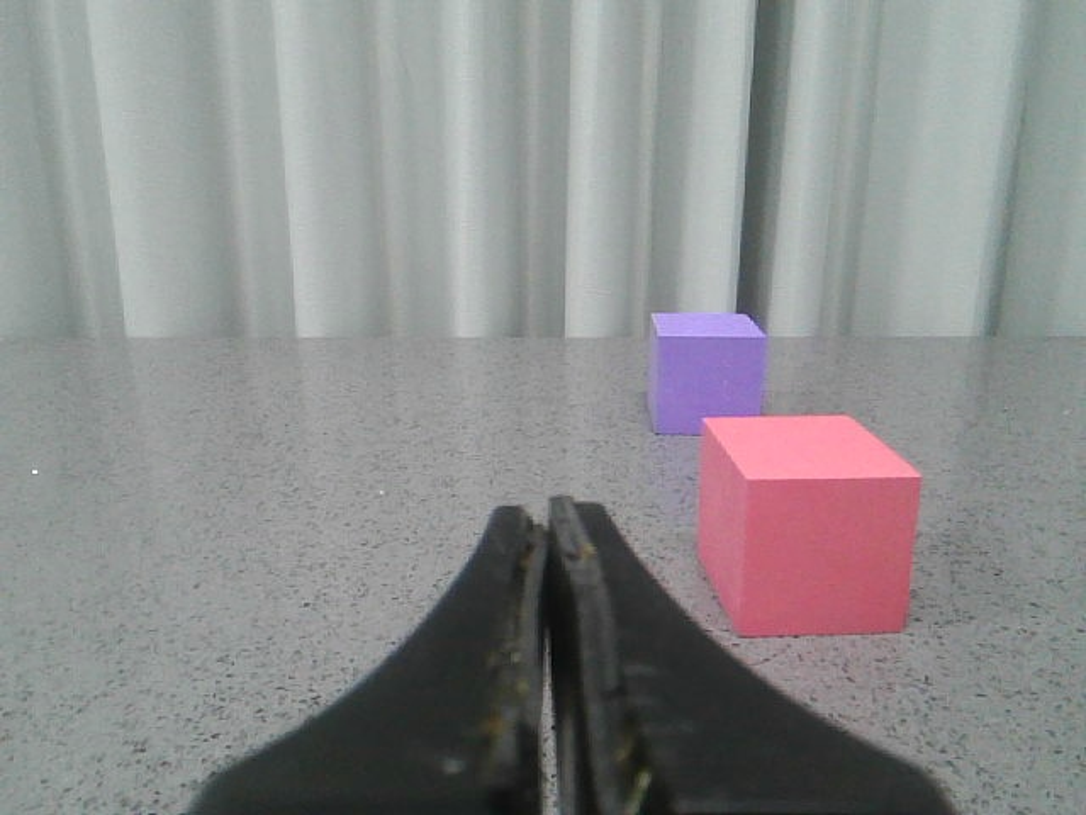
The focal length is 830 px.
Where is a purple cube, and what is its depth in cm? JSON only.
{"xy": [706, 357], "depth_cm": 47.5}
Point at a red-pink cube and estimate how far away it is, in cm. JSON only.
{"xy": [808, 505], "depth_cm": 28.4}
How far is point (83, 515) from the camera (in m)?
0.397
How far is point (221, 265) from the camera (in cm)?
74.3
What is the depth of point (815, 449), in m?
0.305
